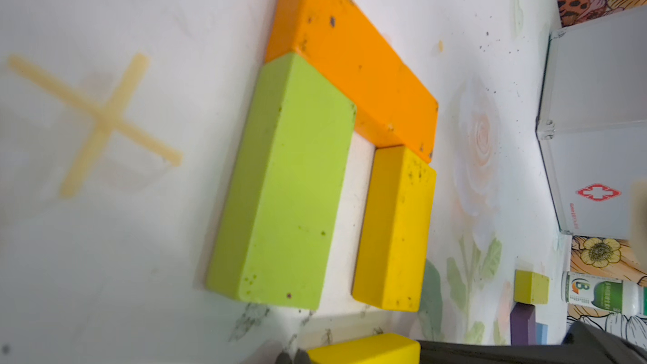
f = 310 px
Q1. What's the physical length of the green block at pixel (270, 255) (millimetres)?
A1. 60

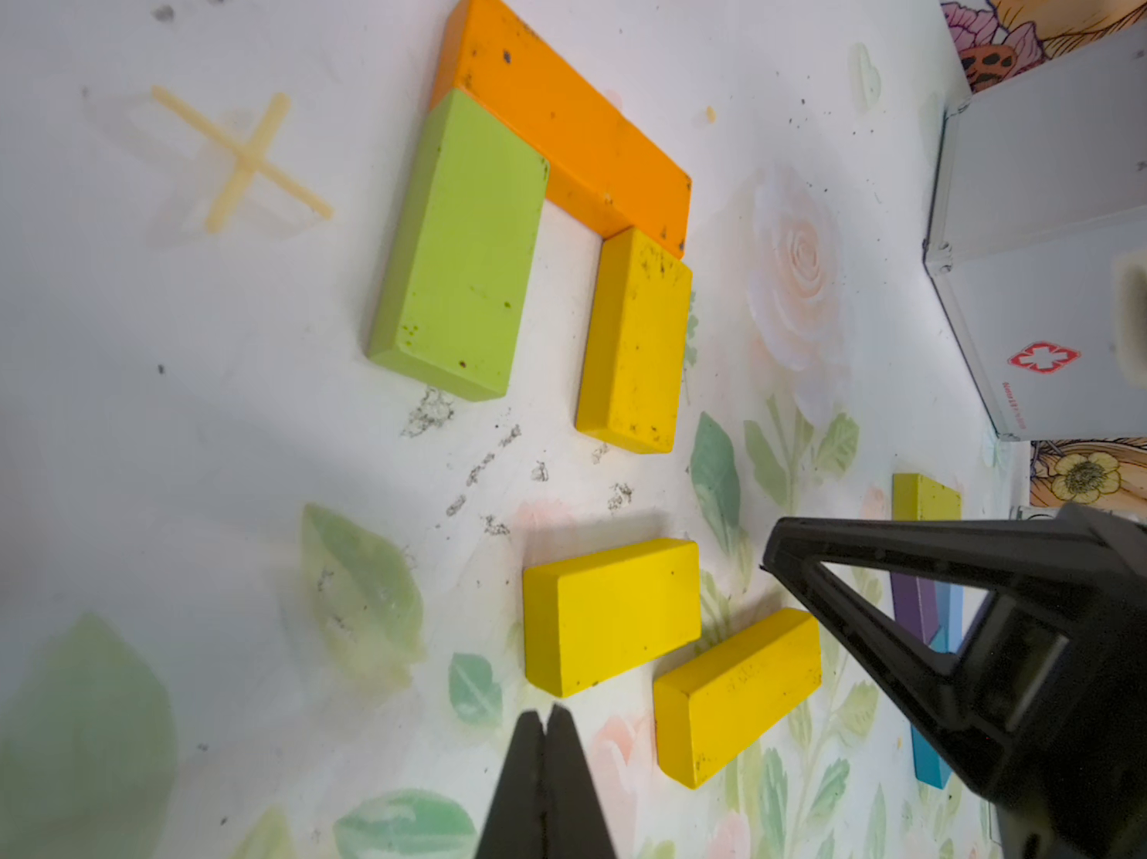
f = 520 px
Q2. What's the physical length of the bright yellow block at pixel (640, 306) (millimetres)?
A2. 61

